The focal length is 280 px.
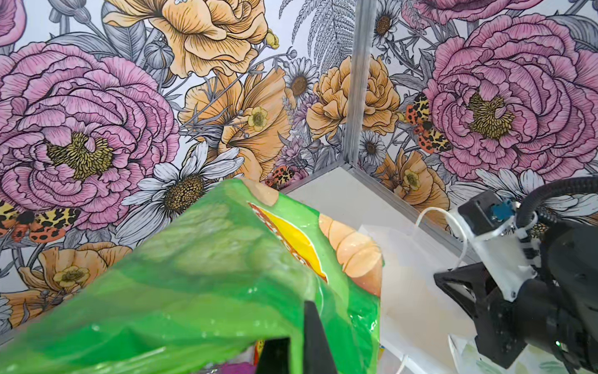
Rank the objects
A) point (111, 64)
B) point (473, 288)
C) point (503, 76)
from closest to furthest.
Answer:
point (473, 288) < point (111, 64) < point (503, 76)

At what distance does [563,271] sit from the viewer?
0.688ft

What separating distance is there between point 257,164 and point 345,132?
13.38 inches

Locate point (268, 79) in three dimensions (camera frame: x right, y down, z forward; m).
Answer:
(-0.077, -0.251, 0.677)

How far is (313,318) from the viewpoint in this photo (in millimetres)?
88

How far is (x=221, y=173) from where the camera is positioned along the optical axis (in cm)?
73.4

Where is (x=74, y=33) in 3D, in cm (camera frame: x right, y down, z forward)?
(-36.1, -23.2, 43.0)

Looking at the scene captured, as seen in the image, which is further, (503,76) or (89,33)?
(503,76)

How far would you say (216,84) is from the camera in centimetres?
60.7

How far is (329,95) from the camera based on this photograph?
0.824 m

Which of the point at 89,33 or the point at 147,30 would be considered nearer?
the point at 89,33

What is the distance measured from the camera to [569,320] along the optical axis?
0.806ft

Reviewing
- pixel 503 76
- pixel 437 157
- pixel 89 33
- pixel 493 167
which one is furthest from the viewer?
pixel 437 157

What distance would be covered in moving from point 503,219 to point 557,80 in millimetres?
391

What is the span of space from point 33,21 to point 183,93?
0.240 meters

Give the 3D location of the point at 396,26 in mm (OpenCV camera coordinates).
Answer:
(248, -383, 684)

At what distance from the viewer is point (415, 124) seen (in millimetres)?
761

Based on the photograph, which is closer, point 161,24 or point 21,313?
point 161,24

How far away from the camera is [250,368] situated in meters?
0.497

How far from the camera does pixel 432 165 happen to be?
77.6 cm

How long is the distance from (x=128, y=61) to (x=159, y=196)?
0.945 ft

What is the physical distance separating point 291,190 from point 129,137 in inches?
18.70

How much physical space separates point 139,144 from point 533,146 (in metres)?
0.805
